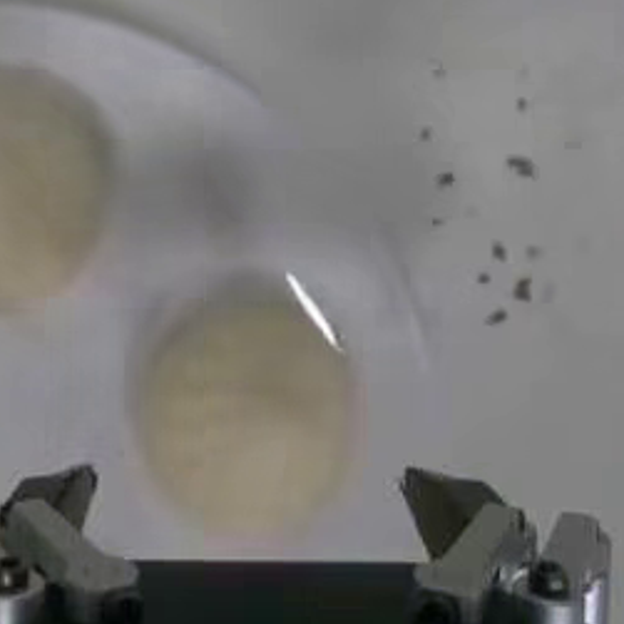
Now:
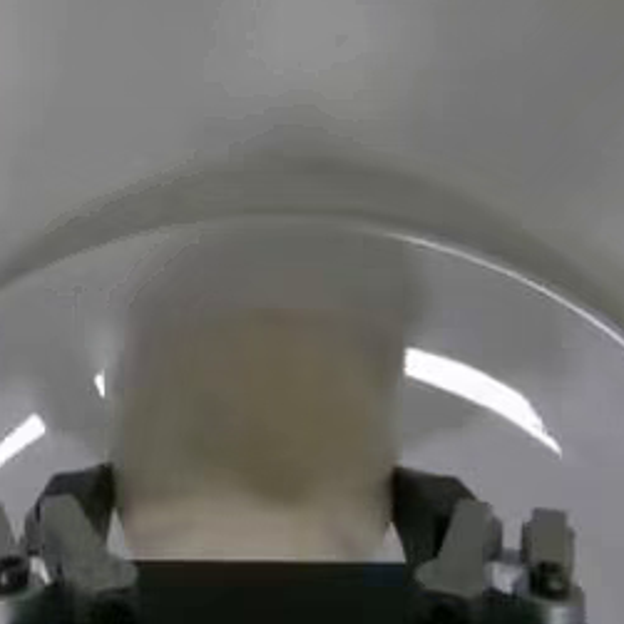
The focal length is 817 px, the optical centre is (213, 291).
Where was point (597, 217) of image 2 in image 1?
[255, 45]
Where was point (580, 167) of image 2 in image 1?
[241, 8]
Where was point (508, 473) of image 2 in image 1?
[191, 224]
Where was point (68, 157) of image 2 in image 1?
out of view
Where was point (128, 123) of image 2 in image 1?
out of view
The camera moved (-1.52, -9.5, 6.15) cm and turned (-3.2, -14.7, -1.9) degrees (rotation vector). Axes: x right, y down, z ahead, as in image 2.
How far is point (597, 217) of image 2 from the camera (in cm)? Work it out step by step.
Match in image 1: (255, 45)
Lens distortion: small
Corrected for the turn = (255, 45) rotated by (3.2, 14.7, 1.9) degrees = (486, -14)
Shift in y = -14 - 217 = -231 px
Pixels from centre = -14 - 291 = -305 px
Depth = (focal length · move down - pixels from centre · move ahead) / shift = (817 · (-9.5) - (-305) · 6.15) / (-231) = (-7761.5 - (-1875.75)) / (-231) = -5885.75 / (-231) = 25.5 cm
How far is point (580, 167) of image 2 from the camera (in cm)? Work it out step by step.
Match in image 1: (241, 8)
Lens distortion: small
Corrected for the turn = (241, 8) rotated by (3.2, 14.7, 1.9) degrees = (472, -54)
Shift in y = -54 - 167 = -221 px
Pixels from centre = -54 - 291 = -345 px
Depth = (focal length · move down - pixels from centre · move ahead) / shift = (817 · (-9.5) - (-345) · 6.15) / (-221) = (-7761.5 - (-2121.75)) / (-221) = -5639.75 / (-221) = 25.5 cm
